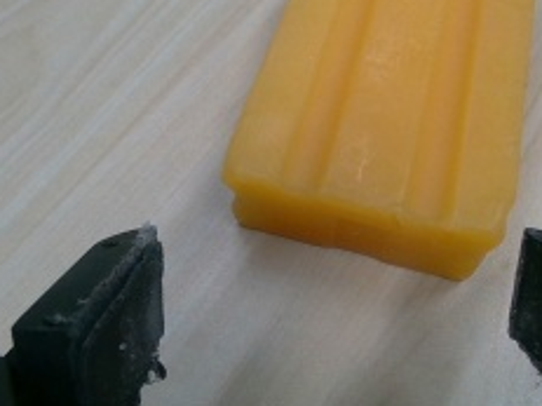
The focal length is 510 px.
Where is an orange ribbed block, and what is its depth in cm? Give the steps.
Pixel: (371, 167)
Edge pixels: (269, 56), (522, 119)
Size in the image = √((522 − 269)² + (119 − 56)²) = 261 px
Physical size ≈ 6.9 cm
Distance = focal length × physical size / size in the image = 510 × 6.9 / 261 = 13.5 cm
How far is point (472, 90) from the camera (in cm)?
13.6
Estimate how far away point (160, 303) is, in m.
0.10
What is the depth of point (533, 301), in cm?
9.3
